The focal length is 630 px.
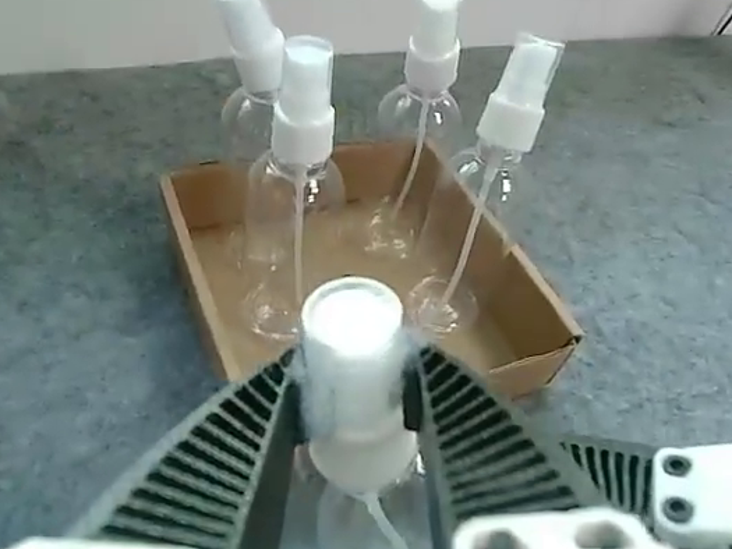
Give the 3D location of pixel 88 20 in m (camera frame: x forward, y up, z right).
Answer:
(0.507, 0.206, -0.225)

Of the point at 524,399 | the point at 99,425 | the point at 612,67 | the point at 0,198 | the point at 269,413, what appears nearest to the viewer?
the point at 269,413

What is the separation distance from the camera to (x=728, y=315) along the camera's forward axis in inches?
16.41

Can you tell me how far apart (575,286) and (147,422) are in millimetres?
275

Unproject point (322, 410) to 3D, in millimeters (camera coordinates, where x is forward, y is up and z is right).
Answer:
(124, -27, -9)

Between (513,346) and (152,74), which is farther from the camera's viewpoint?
(152,74)

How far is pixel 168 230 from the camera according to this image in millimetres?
392

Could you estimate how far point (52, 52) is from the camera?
517 millimetres

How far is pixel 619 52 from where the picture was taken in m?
0.621

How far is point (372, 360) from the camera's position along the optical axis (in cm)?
11.6

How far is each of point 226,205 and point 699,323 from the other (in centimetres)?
31.6

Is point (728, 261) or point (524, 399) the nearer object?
point (524, 399)

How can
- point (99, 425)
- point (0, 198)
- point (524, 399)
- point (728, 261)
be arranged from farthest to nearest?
point (728, 261) → point (0, 198) → point (524, 399) → point (99, 425)

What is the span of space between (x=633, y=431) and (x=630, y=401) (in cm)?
2.0

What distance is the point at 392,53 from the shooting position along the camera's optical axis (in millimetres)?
613

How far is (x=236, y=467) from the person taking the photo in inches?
3.80

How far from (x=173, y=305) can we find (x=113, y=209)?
0.092 metres

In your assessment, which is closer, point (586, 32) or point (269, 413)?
point (269, 413)

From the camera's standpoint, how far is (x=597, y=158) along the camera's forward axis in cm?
50.9

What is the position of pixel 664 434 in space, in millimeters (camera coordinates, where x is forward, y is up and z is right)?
(352, -88, 164)

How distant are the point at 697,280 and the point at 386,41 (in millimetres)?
352

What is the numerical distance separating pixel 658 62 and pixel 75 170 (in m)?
0.537

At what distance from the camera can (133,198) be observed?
0.419m
